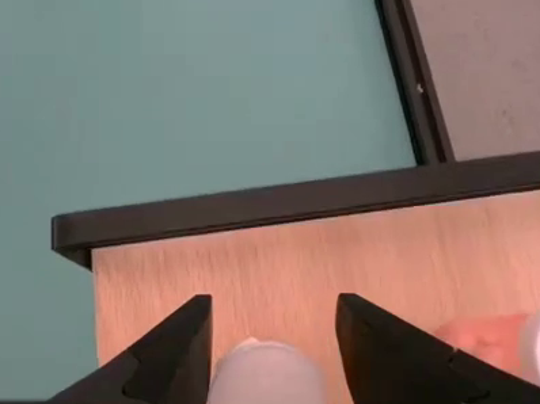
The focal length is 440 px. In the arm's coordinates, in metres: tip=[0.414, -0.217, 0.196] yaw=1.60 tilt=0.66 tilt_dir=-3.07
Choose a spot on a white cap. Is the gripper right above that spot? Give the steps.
White cap: pixel (266, 396)
Spot straight below the gripper: (265, 328)
Gap right in the picture ≈ -0.004 m
Gap up in the picture ≈ -0.020 m
Picture right, in the arm's axes = (cos(yaw), sin(yaw)) = (cos(1.60), sin(1.60)) = (-0.029, 1.000)
Picture up, in the arm's axes = (-sin(yaw), cos(yaw)) = (-1.000, -0.029)
Move = gap right · picture right + gap up · picture up = -0.004 · (-0.029, 1.000) + (-0.020) · (-1.000, -0.029) = (0.020, -0.003) m
Target = tip + move = (0.414, -0.217) + (0.020, -0.003) = (0.434, -0.220) m
Distance to move = √(0.020² + (-0.003)²) = 0.02022 m
Lined up (within 0.02 m)? 0.02022 ≥ 0.02, so no
